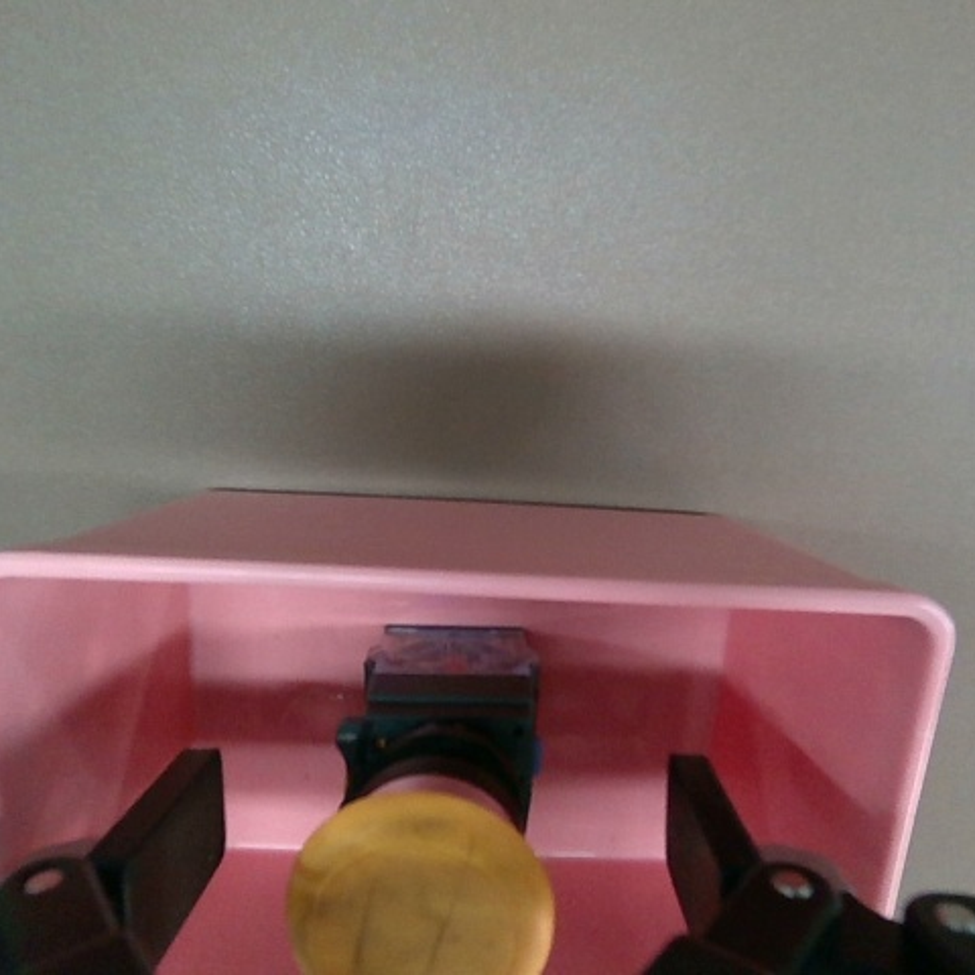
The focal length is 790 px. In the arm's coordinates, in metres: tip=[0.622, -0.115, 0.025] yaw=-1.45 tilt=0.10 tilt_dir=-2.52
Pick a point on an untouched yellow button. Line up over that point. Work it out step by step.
Untouched yellow button: at (423, 892)
Going straight down, the gripper lands at: (453, 711)
Offset right in the picture ≈ -0.003 m
Offset up in the picture ≈ 0.015 m (measured parallel to the ground, though from here the point appears below the landing spot)
Picture right, in the arm's axes = (cos(yaw), sin(yaw)) = (cos(-1.45), sin(-1.45)) = (0.121, -0.993)
Picture up, in the arm's axes = (-sin(yaw), cos(yaw)) = (0.993, 0.121)
Move = offset right · picture right + offset up · picture up = -0.003 · (0.121, -0.993) + 0.015 · (0.993, 0.121) = (0.015, 0.005) m
New position = tip + move = (0.622, -0.115) + (0.015, 0.005) = (0.637, -0.110) m
Distance to move = √(0.015² + 0.005²) = 0.016 m
Lined up before moving (within 0.02 m)? 0.016 < 0.02, so yes
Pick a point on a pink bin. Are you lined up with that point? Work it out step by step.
Pink bin: at (843, 691)
Going straight down, the gripper lands at: (453, 711)
Offset right in the picture ≈ 0.072 m
Offset up in the picture ≈ 0.027 m
Picture right, in the arm's axes = (cos(yaw), sin(yaw)) = (cos(-1.45), sin(-1.45)) = (0.121, -0.993)
Picture up, in the arm's axes = (-sin(yaw), cos(yaw)) = (0.993, 0.121)
Move = offset right · picture right + offset up · picture up = 0.072 · (0.121, -0.993) + 0.027 · (0.993, 0.121) = (0.036, -0.068) m
New position = tip + move = (0.622, -0.115) + (0.036, -0.068) = (0.658, -0.183) m
Distance to move = √(0.036² + (-0.068)²) = 0.077 m
Lined up (within 0.02 m)? 0.077 ≥ 0.02, so no
